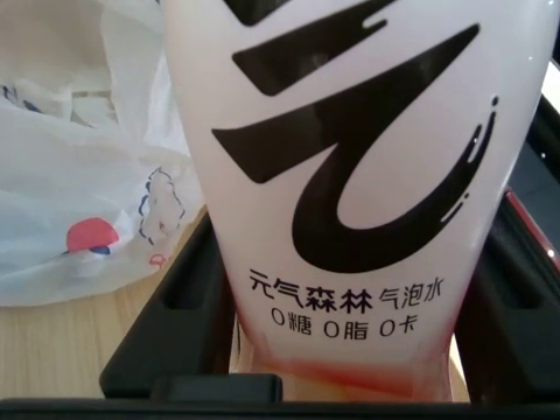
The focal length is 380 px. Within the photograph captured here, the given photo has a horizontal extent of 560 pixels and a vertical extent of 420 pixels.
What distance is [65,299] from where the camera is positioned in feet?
0.656

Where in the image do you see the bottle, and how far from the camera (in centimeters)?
(359, 174), 5.9 centimeters

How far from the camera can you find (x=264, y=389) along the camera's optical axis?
0.206 feet

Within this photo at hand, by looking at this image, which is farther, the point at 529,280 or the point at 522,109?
the point at 529,280

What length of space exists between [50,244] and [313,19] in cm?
17.8

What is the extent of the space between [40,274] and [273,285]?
0.149 m

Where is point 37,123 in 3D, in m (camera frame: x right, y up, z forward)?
(-0.105, 0.038, 0.177)

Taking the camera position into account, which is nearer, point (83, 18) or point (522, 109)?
point (522, 109)

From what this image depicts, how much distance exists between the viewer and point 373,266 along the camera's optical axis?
6.8 centimetres

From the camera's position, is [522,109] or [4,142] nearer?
[522,109]

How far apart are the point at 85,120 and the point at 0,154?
139mm

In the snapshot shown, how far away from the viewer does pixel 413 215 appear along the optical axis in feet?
0.206

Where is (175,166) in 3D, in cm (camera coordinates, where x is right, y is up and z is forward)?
(-7.1, 3.0, 27.0)

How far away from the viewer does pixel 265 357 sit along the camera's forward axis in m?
0.093

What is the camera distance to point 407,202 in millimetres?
61

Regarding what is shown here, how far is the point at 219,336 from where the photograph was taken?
0.270 feet

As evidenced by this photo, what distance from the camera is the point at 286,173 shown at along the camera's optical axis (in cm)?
6.1
